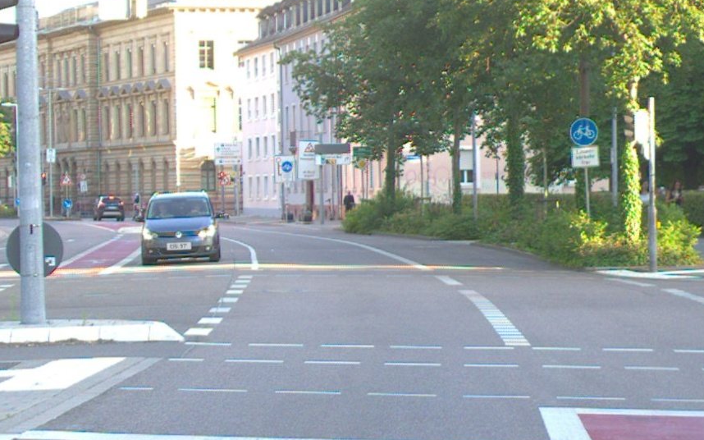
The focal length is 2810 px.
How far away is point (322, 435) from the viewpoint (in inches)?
688

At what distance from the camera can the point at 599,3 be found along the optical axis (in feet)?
188

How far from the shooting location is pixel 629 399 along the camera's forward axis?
21190 mm

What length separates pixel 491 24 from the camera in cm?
6635

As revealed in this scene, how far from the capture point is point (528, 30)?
2295 inches

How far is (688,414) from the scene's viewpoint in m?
19.5
